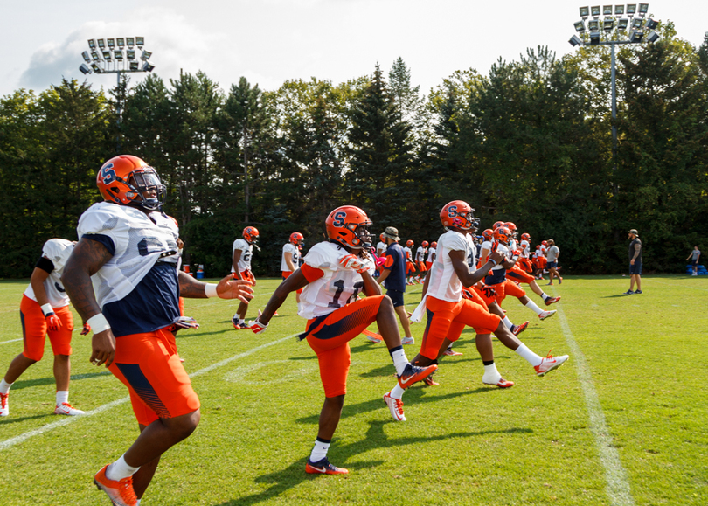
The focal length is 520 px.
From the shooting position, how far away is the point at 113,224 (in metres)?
2.79

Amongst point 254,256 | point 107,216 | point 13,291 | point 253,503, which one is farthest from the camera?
point 254,256

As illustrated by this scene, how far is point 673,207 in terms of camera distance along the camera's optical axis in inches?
1258

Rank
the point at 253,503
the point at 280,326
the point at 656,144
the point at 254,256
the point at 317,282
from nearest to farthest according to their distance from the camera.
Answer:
1. the point at 253,503
2. the point at 317,282
3. the point at 280,326
4. the point at 656,144
5. the point at 254,256

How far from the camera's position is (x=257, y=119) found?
4075cm

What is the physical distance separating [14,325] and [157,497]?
11385 mm

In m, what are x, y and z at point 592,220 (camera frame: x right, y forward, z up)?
(15.58, 33.72, 2.12)

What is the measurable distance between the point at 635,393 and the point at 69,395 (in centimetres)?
646

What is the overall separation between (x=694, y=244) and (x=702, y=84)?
10.2 m

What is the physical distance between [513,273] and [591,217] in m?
24.7

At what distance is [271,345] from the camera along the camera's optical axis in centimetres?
919

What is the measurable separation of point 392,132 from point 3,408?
118ft

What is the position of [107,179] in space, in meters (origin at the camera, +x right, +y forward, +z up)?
(-1.44, 3.01, 0.43)

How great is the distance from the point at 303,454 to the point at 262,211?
123 ft

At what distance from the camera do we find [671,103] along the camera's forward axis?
32.6 meters

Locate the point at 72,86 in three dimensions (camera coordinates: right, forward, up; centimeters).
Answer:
(-2262, 4138, 1340)

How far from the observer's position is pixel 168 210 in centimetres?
4041

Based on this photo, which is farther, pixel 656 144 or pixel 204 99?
pixel 204 99

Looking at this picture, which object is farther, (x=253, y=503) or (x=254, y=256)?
(x=254, y=256)

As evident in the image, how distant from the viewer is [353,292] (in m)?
4.14

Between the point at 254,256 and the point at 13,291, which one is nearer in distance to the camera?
the point at 13,291

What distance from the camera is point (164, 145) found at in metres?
39.4

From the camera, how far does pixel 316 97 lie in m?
42.8
